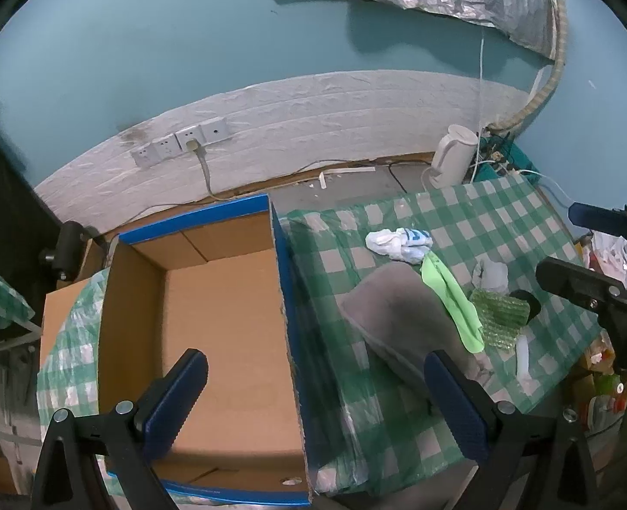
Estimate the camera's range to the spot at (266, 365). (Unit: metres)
It's 0.302 metres away.
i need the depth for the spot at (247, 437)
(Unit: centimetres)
25.4 centimetres from the camera.
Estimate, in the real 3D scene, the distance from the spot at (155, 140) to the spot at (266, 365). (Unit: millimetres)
Estimated: 765 millimetres.
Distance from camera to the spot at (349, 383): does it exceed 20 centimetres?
Yes
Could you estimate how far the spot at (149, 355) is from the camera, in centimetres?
The camera is 30.0 centimetres from the spot at (149, 355).
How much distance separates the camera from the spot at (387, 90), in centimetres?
Around 73.1 centimetres.
